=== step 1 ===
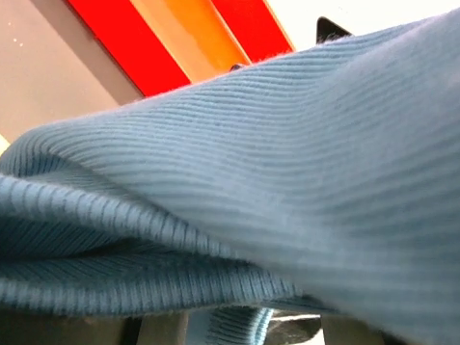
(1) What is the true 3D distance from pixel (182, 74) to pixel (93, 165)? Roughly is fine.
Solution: Roughly 334 millimetres
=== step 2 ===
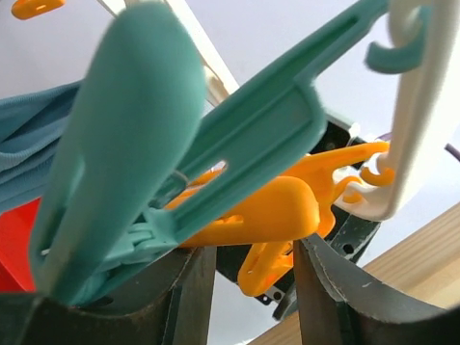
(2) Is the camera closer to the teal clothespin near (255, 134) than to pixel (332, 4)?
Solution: Yes
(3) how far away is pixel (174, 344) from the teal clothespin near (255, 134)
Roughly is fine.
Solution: Roughly 46 millimetres
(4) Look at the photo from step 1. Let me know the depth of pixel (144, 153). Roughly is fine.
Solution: Roughly 65 millimetres
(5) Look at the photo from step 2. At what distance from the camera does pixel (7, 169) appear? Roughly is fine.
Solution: Roughly 282 millimetres
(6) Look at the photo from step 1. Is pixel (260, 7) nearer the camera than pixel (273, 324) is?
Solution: No
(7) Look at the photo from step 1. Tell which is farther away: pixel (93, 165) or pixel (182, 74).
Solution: Pixel (182, 74)
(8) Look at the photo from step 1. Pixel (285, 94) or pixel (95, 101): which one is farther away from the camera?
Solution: Pixel (95, 101)
